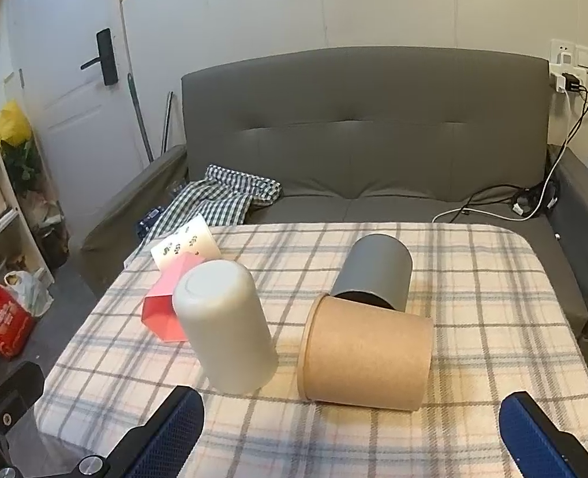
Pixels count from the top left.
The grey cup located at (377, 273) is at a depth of 30 centimetres.
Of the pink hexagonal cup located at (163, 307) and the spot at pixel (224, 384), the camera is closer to the spot at pixel (224, 384).
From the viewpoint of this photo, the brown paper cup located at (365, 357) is 22 centimetres away.
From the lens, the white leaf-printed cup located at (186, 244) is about 44 centimetres away.
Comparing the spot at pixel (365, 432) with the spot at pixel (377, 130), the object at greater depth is the spot at pixel (377, 130).
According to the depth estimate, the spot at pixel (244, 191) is 112 centimetres from the camera.
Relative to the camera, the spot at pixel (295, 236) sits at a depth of 51 centimetres.
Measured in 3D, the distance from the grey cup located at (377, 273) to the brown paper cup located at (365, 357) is 10 centimetres.
